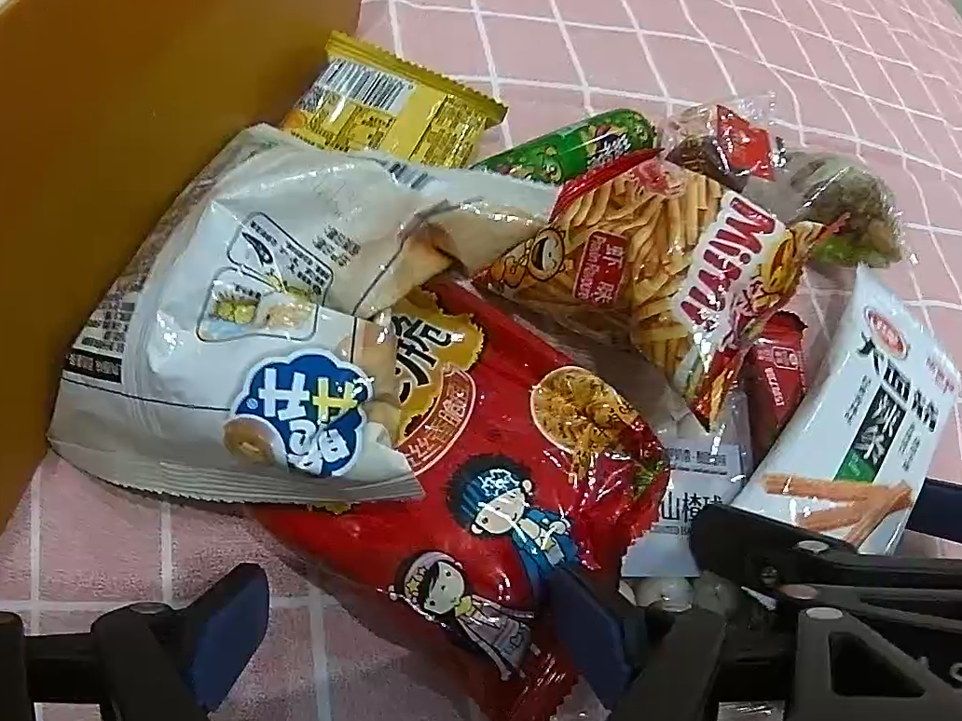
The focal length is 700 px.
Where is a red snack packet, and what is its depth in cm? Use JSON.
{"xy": [537, 467], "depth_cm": 17.2}
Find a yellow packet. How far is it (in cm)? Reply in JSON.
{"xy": [371, 97], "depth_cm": 22.1}
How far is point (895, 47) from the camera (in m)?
0.34
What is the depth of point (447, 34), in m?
0.26
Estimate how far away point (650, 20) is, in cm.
29.0
